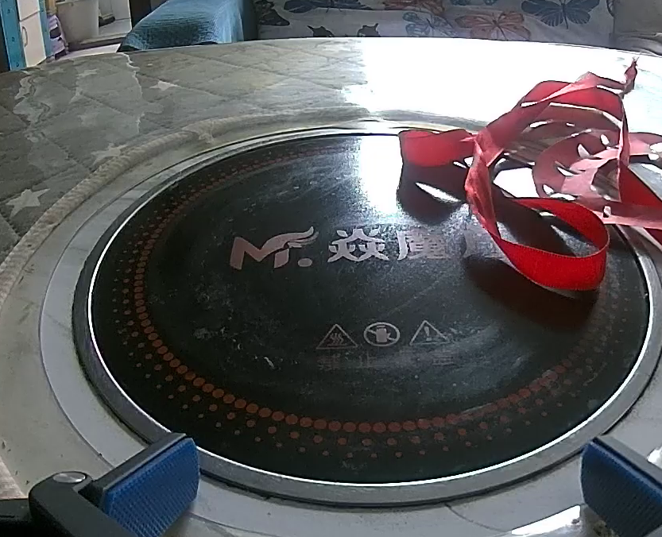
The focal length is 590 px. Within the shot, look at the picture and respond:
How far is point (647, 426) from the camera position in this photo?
0.506 ft

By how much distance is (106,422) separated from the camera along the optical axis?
167 mm

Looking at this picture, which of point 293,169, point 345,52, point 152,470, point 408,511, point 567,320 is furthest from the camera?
point 345,52

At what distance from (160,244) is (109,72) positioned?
0.299m

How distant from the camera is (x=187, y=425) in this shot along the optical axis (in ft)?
0.544

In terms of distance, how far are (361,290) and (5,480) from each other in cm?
13.8

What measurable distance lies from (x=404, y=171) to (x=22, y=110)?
0.315m

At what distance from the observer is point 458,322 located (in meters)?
0.198

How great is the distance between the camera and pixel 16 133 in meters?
0.366

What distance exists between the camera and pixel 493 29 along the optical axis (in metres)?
1.646

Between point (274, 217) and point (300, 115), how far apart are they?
4.56 inches

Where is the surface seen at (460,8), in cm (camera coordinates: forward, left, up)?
(162.1, -37.2, 78.5)

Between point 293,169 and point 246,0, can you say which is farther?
point 246,0

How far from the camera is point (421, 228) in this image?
9.75 inches

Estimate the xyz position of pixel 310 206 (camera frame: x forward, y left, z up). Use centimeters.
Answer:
(26.4, 0.9, 2.8)

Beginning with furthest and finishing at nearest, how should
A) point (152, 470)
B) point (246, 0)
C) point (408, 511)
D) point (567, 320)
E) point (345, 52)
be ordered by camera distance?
point (246, 0) → point (345, 52) → point (567, 320) → point (408, 511) → point (152, 470)

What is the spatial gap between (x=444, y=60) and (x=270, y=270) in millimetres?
308

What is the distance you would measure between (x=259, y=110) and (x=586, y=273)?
23.6 cm

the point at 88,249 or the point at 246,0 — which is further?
the point at 246,0

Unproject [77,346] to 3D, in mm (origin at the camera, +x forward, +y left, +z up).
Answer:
(194, 90, -26)

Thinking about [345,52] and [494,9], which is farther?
[494,9]

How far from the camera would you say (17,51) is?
259.8 centimetres

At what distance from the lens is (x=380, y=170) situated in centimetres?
29.1
